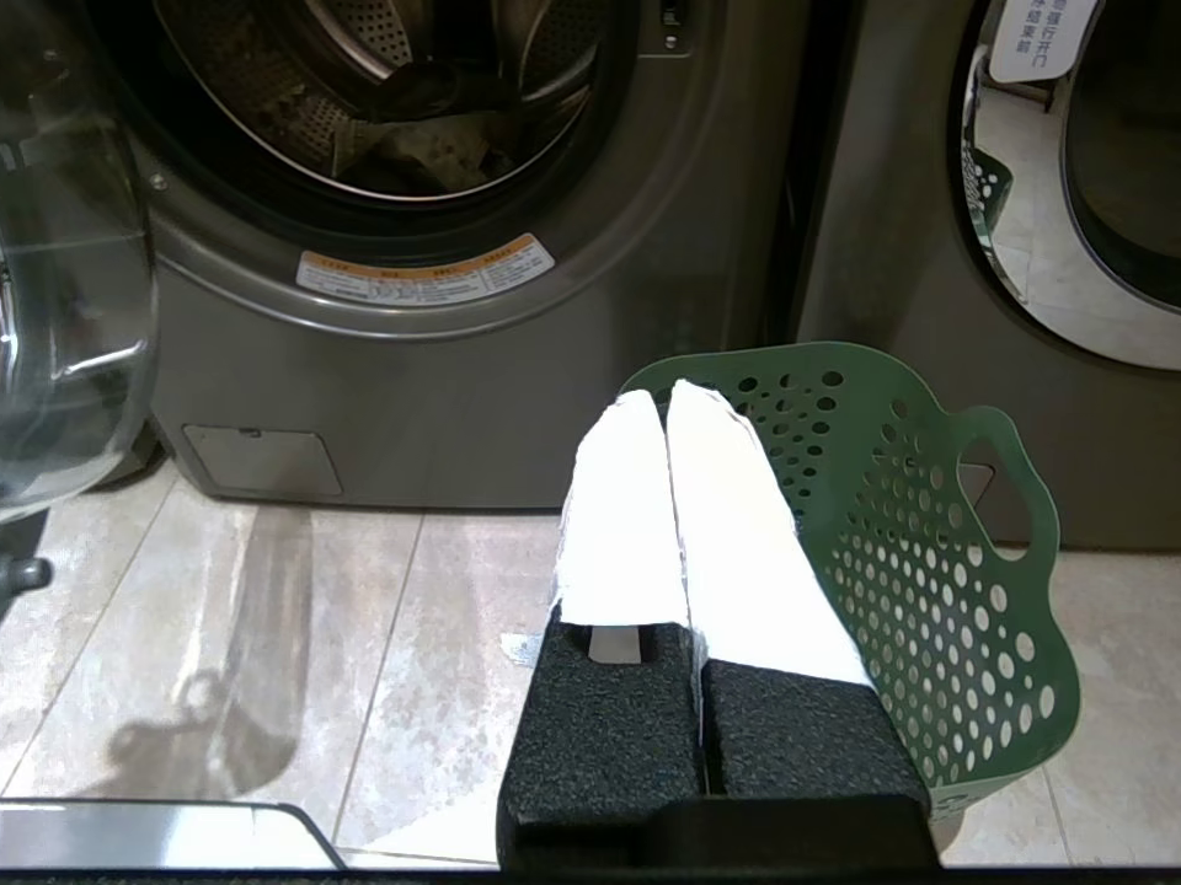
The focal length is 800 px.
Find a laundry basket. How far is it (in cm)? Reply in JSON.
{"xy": [941, 604], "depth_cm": 66.9}
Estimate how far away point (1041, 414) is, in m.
0.778
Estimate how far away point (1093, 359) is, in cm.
71.8
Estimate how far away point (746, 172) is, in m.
0.656
